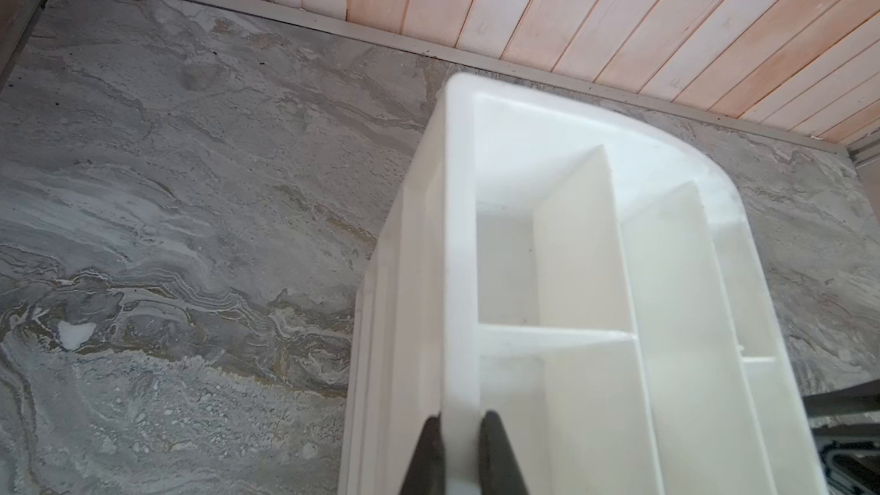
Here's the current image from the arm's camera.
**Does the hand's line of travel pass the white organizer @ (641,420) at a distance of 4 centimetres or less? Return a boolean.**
false

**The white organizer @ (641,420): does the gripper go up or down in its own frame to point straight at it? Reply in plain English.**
Move the gripper down.

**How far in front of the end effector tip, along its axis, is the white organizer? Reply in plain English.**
Estimated 2.4 centimetres.

